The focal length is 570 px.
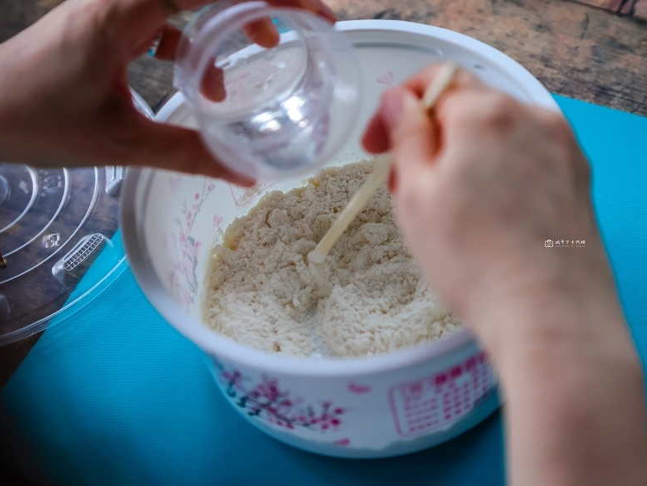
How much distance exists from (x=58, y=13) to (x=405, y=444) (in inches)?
19.2

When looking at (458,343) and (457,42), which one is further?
(457,42)

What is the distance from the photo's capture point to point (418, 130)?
1.16ft

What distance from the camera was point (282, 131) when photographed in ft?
1.70

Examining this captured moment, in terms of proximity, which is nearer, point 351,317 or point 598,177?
point 351,317

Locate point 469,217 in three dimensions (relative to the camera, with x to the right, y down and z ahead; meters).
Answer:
(0.08, -0.01, 0.32)

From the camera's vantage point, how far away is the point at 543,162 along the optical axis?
346 millimetres

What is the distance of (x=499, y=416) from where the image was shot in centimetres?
58

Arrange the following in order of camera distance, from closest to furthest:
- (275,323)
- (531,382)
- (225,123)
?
(531,382) < (225,123) < (275,323)

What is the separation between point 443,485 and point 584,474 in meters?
0.25

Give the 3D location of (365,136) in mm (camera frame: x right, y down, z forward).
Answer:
(31, -80, 426)

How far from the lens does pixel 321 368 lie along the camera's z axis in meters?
0.40

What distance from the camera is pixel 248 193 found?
2.34ft

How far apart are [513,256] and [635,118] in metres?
0.53

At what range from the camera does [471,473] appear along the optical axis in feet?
1.81

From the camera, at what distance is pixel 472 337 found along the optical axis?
0.39m

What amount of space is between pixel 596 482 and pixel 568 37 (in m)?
0.70

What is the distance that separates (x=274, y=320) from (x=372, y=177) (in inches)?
8.4

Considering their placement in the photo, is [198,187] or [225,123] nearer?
[225,123]

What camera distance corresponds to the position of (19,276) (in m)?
0.73

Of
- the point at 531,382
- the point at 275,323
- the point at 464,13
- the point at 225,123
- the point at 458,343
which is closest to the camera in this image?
the point at 531,382

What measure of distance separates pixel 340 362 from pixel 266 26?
33 centimetres

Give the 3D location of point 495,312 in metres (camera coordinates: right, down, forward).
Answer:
(0.10, 0.04, 0.33)
